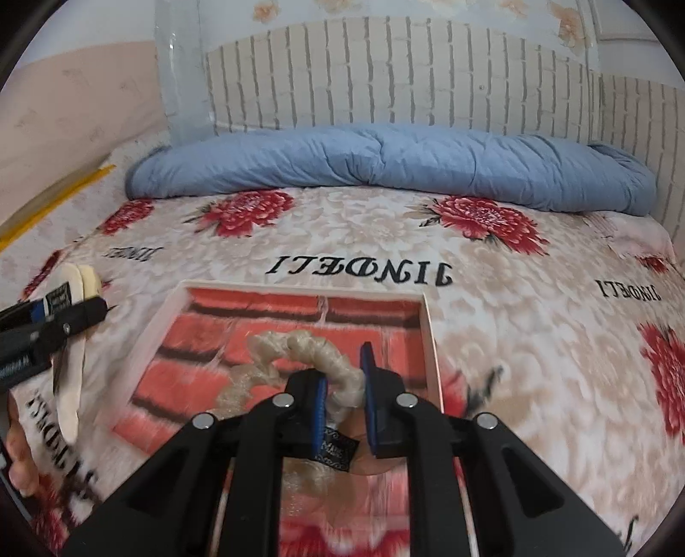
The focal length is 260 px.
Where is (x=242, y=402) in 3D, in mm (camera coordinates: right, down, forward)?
(-43, 52, 99)

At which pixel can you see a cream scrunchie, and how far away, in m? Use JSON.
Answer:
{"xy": [300, 349], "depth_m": 0.104}

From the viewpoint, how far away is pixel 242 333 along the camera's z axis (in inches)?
11.71

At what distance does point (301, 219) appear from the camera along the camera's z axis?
0.538 m

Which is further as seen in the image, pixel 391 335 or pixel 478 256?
pixel 478 256

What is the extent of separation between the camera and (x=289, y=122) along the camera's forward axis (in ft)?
3.183

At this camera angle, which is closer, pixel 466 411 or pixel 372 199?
pixel 466 411

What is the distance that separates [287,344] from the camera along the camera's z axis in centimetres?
10.8

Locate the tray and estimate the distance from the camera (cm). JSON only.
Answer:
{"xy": [431, 343], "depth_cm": 24.2}

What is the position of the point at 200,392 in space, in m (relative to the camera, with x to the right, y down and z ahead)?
(-0.152, 0.118, 0.232)

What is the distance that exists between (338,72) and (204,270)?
0.926m

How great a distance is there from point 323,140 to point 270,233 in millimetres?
344

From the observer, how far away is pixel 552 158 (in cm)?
51.8

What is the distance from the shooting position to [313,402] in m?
0.079

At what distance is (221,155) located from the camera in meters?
0.708

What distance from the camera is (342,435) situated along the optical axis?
0.089 m

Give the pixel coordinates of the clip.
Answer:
[69,386]

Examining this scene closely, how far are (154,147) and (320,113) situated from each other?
31.10 inches

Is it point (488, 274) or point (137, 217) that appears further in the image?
point (137, 217)

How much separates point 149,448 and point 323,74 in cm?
119.2
